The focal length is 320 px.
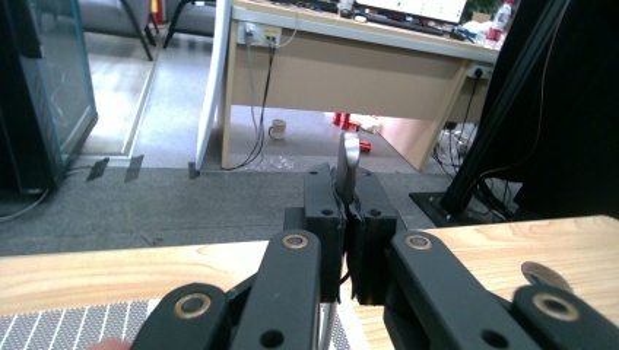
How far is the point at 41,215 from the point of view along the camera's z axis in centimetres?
109.2

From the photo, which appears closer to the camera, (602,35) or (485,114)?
(602,35)

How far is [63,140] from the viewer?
125.8cm

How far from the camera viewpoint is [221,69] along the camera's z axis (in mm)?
1312

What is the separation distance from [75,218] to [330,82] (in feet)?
3.757

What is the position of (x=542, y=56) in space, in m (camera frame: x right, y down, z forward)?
(0.863, -0.440, 1.161)

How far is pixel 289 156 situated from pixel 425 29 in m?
1.010

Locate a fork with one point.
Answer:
[346,164]

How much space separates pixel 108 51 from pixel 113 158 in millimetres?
1743

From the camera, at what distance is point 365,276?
3.23 inches

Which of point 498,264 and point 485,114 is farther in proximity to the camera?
point 485,114

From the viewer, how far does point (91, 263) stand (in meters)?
0.241

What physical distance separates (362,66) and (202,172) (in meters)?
0.896

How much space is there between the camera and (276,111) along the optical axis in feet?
7.566

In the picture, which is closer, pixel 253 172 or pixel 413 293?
pixel 413 293

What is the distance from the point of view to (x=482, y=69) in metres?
1.629

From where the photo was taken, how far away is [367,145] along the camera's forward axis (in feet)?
6.632

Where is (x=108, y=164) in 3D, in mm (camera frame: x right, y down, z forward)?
(-893, -48, 1406)
